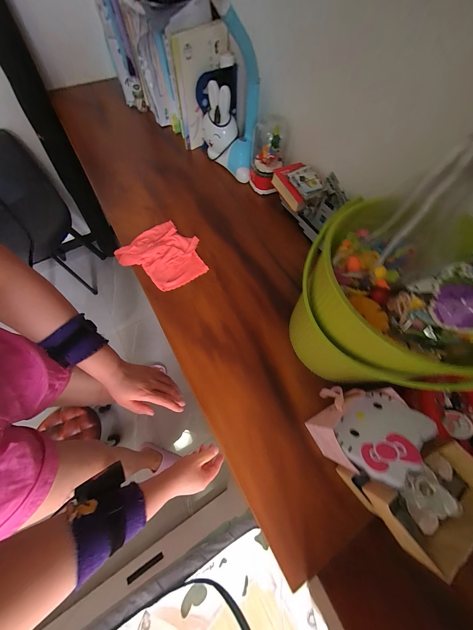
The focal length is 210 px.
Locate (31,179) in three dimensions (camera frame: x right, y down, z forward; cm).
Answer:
(-109.7, -72.3, 110.9)

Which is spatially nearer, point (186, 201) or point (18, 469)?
point (18, 469)

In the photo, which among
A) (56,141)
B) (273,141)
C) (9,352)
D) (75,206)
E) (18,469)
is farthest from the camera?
(75,206)

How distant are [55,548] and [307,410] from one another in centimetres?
40.8

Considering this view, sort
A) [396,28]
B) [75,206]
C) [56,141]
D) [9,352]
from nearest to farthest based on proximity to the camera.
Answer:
[396,28]
[9,352]
[56,141]
[75,206]

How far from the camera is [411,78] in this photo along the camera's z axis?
466 mm

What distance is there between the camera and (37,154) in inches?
41.74

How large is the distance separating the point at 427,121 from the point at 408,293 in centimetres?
69.2

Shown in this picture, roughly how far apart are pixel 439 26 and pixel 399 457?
29.13 inches

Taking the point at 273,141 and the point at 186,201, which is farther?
the point at 186,201

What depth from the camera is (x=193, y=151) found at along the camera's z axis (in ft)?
2.593

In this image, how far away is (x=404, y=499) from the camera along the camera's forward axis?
0.280 meters

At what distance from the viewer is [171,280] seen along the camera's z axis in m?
0.534

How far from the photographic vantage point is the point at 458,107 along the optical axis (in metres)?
0.558

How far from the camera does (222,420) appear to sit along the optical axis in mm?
409

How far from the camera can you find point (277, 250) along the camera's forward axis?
0.566 m

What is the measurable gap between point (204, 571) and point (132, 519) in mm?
382

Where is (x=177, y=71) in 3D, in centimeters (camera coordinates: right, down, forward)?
(-18.1, -75.3, 64.2)

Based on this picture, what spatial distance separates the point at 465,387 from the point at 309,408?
24.2cm

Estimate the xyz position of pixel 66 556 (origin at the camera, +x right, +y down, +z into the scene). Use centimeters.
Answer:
(-20.8, 29.6, 25.4)

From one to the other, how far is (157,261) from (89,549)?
52.9 cm

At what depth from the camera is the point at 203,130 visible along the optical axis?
68.8cm

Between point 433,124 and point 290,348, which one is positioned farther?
point 433,124
